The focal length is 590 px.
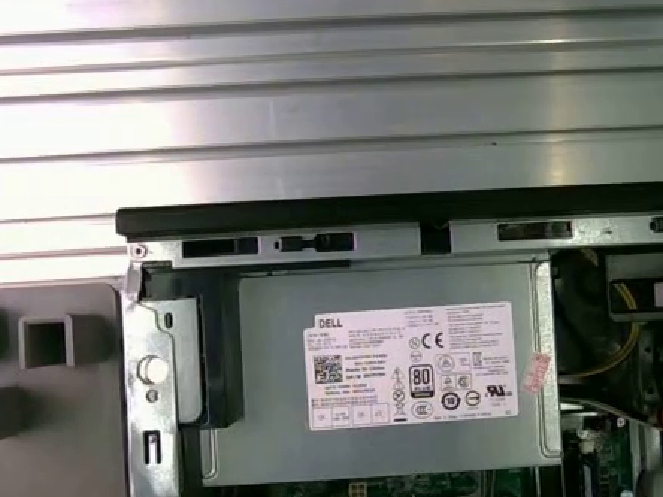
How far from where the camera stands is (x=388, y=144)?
1.272 ft

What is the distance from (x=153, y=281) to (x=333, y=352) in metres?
0.07

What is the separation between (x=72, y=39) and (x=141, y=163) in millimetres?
93

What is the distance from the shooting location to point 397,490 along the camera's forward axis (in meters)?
0.34

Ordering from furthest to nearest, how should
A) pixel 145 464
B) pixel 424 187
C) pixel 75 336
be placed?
pixel 424 187 → pixel 75 336 → pixel 145 464

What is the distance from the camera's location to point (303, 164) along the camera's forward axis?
0.39 meters

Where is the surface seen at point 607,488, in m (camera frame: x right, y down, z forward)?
(0.164, 0.143, 0.332)

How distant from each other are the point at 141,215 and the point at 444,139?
0.23 metres

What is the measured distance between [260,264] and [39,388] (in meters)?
0.24

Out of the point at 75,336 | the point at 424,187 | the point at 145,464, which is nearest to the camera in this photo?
the point at 145,464

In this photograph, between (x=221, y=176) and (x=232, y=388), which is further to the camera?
(x=221, y=176)

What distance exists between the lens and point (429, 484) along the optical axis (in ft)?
1.12

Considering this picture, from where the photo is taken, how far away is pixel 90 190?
1.277 ft

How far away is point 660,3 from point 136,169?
360mm

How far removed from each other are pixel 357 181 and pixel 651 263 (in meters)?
0.20

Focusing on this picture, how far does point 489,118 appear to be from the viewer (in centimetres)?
38.8

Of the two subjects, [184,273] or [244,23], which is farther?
[244,23]

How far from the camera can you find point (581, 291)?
1.199ft

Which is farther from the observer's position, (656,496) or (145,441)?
(656,496)

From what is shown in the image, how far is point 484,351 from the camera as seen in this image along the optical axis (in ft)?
0.70

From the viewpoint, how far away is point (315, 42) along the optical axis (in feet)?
1.30

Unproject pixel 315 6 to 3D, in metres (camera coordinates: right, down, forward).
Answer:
(-0.010, -0.156, 0.398)

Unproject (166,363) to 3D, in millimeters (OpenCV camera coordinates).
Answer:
(-57, 40, 204)
